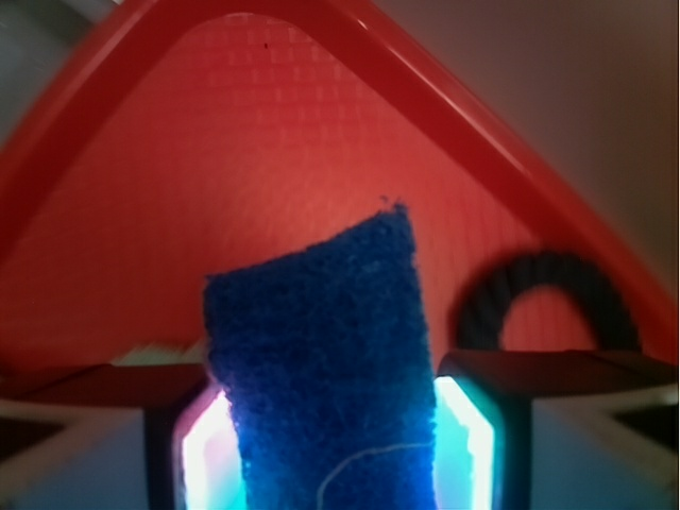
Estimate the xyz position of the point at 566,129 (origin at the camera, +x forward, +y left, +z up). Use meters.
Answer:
(0.144, -0.105, 0.057)

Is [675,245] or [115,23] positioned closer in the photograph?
[115,23]

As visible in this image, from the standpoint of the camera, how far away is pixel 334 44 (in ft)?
0.436

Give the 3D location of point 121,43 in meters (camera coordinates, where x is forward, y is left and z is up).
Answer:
(0.121, 0.074, 0.080)

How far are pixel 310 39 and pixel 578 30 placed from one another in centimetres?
12.5

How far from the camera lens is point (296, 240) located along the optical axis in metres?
0.136

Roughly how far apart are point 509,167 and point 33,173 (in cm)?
18.1

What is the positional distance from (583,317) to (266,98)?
0.543ft

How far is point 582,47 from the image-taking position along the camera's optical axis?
14.6cm

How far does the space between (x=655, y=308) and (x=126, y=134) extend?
240 mm

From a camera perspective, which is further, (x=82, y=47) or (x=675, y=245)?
(x=675, y=245)

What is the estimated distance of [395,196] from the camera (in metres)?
0.141

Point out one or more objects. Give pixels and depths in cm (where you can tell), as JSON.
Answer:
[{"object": "tray floor", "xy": [267, 159], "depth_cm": 13.4}, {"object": "sponge", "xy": [323, 361]}, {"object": "dark navy curved rope", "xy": [547, 302]}]

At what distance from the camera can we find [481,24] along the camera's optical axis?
0.138 m

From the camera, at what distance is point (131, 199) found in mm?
128

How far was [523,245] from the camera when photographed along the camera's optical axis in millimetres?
148

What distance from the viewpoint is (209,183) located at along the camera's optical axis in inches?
5.17
